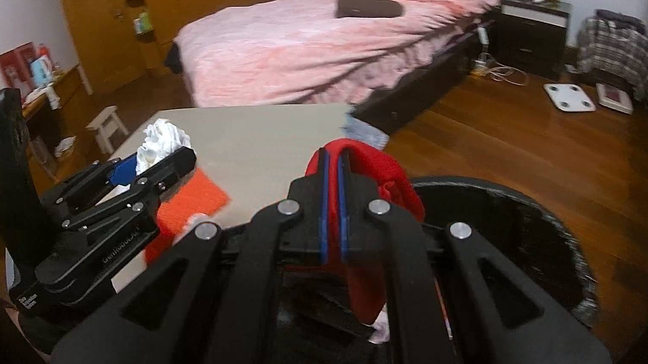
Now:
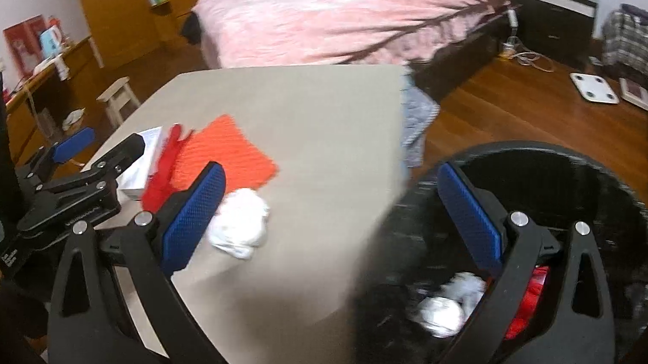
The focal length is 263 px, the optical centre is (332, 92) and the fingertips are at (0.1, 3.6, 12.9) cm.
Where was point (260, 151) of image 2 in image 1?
[217, 185]
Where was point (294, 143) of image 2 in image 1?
[245, 178]
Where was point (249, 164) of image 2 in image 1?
[206, 195]
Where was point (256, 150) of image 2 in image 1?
[213, 184]
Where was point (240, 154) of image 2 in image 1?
[198, 187]
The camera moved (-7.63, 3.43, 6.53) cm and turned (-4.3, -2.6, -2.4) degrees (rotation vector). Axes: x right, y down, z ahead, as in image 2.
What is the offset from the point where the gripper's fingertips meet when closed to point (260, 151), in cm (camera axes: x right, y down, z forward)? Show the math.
In image 1: (217, 185)
Lens distortion: too large to triangulate
Estimated depth ≈ 30.4 cm
Right of the camera ≈ -8.6 cm
Down from the camera ≈ 7.1 cm
From the fingertips = (right, down, depth) − fingertips = (-8.6, 7.1, 30.4) − (0.1, 3.6, 12.9) = (-8.7, 3.5, 17.5) cm
Is that point where the fingertips would close? no
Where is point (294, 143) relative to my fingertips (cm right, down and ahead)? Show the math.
In image 1: (245, 178)
Lens distortion: too large to triangulate
Estimated depth ≈ 33.7 cm
Right of the camera ≈ -4.9 cm
Down from the camera ≈ 6.7 cm
From the fingertips = (right, down, depth) − fingertips = (-4.9, 6.7, 33.7) − (0.1, 3.6, 12.9) = (-5.0, 3.1, 20.8) cm
Is that point where the fingertips would close? no
